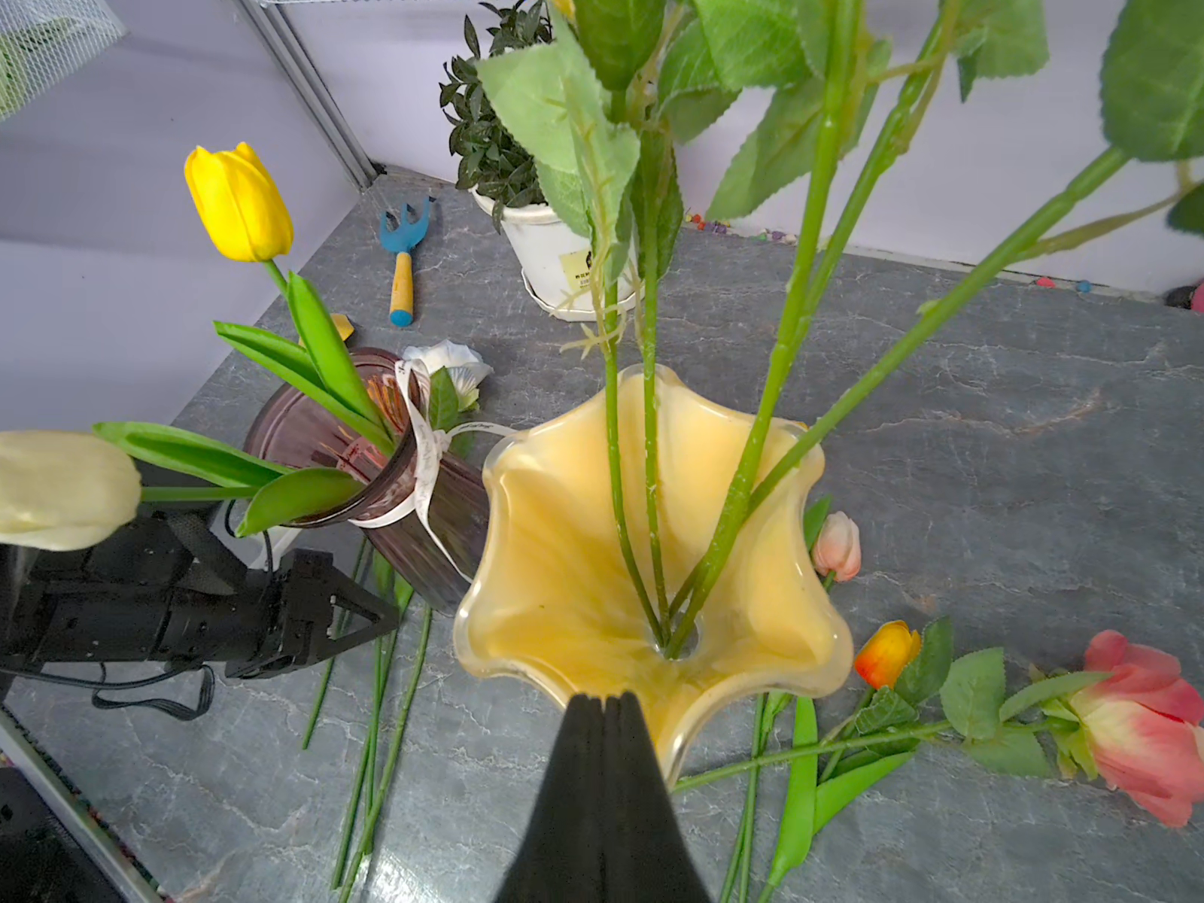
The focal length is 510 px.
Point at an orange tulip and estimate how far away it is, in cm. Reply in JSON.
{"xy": [886, 654], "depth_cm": 32.2}
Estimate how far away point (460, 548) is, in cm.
33.0
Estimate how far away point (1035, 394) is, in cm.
41.4
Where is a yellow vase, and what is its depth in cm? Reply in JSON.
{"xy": [557, 563], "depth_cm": 23.5}
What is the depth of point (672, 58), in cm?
13.6
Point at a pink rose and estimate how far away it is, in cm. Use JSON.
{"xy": [1143, 728], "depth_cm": 27.1}
